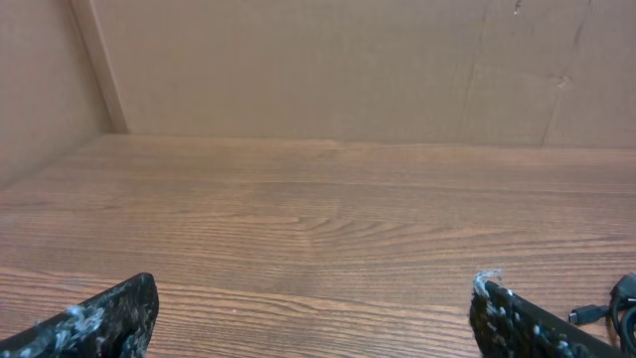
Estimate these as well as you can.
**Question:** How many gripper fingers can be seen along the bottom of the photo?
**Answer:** Two gripper fingers

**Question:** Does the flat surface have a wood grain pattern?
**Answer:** Yes, the flat surface has a wood grain pattern.

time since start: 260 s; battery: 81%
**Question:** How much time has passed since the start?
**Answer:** 260 s

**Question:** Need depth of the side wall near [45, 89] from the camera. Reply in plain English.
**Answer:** The camera is 57.3 cm from the side wall near [45, 89].

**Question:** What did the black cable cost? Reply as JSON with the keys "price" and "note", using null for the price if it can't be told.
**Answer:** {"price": null, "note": "The photo does not show what the cable cost."}

